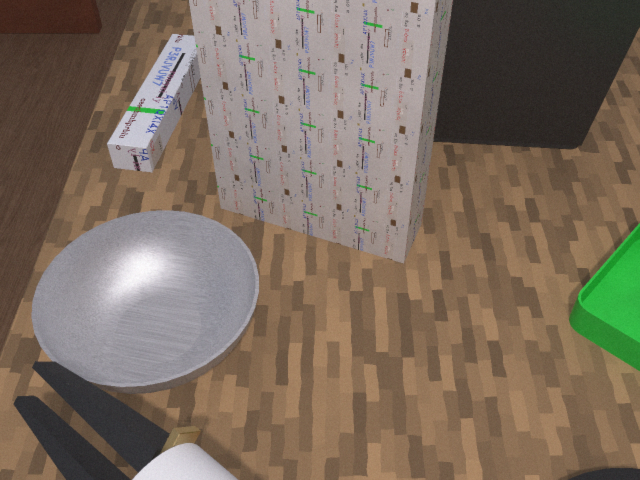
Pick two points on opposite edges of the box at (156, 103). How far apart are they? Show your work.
True span ≈ 5.2 cm
Opposite edges: (137, 93), (180, 115)
Span in the image = √((180 - 137)² + (115 - 93)²) = 48 px
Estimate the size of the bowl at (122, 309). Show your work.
True span ≈ 18.1 cm
Opposite edges: (37, 338), (256, 265)
Span in the image = √((256 - 37)² + (338 - 265)²) = 231 px
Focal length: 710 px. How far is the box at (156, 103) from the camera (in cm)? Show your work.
Distance from the camera = focal length · true span / span in the image = 710 · 5.2 / 48 = 76.9 cm
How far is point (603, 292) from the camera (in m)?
0.65
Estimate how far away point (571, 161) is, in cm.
77.3
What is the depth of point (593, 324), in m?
0.60
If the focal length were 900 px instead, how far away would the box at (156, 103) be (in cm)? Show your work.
Distance from the camera = focal length · true span / span in the image = 900 · 5.2 / 48 = 97.5 cm
